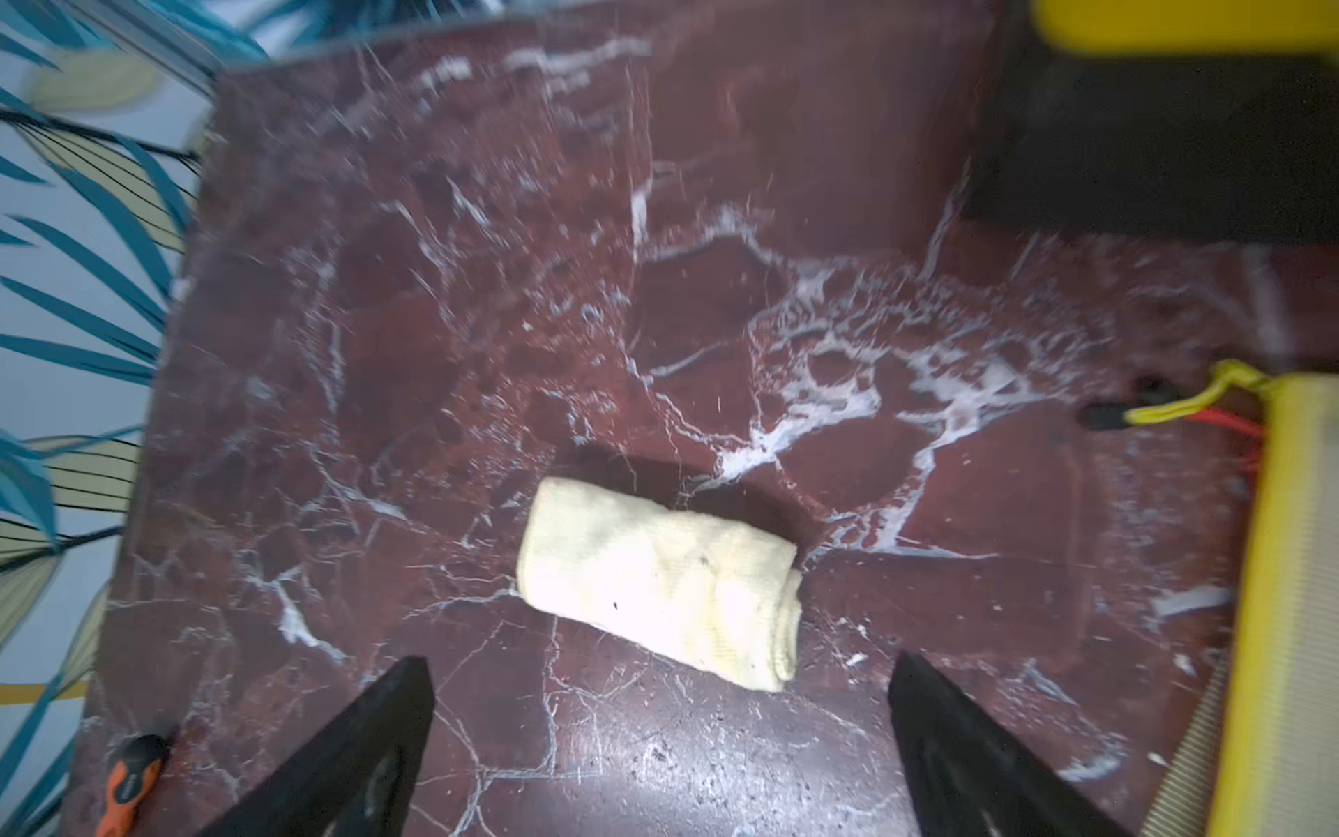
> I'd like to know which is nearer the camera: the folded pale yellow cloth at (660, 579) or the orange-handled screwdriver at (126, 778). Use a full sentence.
Of the orange-handled screwdriver at (126, 778) and the folded pale yellow cloth at (660, 579), the one nearer the lens is the folded pale yellow cloth.
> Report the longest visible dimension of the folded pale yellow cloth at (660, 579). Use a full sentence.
Tip to tip, the folded pale yellow cloth at (660, 579) measures about 14.4 centimeters.
